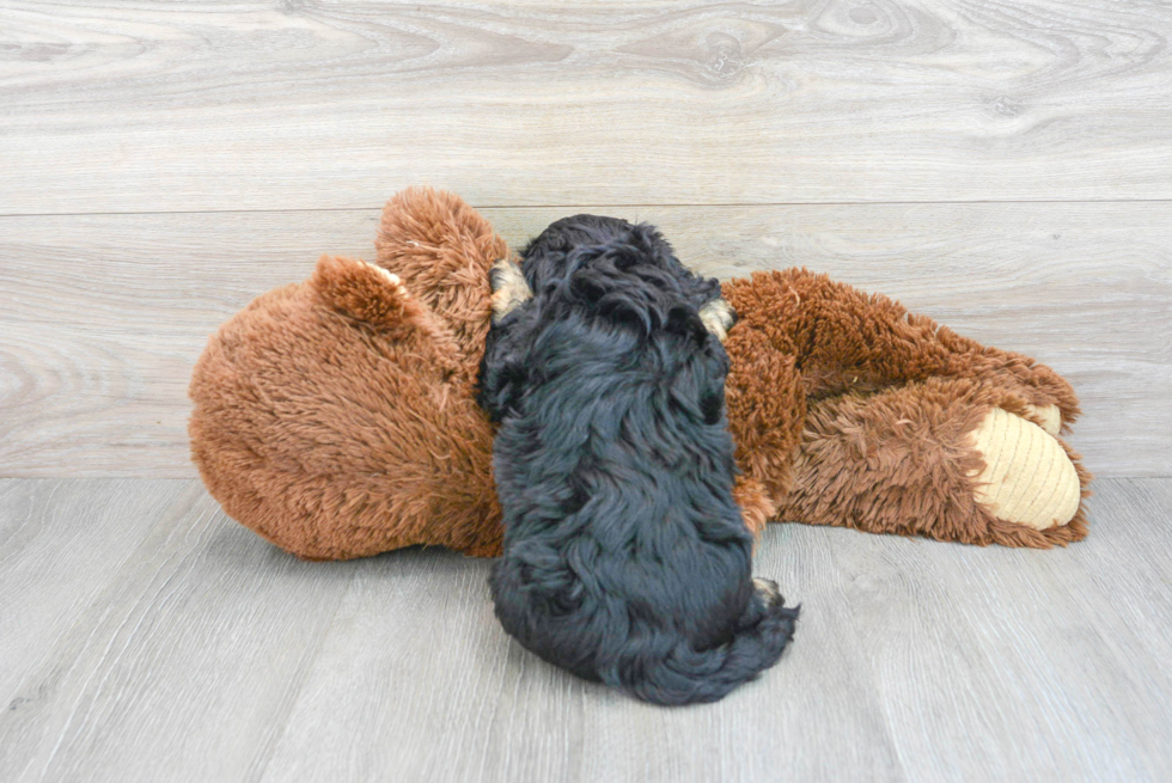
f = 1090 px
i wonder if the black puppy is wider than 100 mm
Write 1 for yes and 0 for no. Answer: 1
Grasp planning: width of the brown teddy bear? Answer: 196 mm.
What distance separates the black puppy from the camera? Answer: 593 mm.
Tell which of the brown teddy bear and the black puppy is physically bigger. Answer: The brown teddy bear.
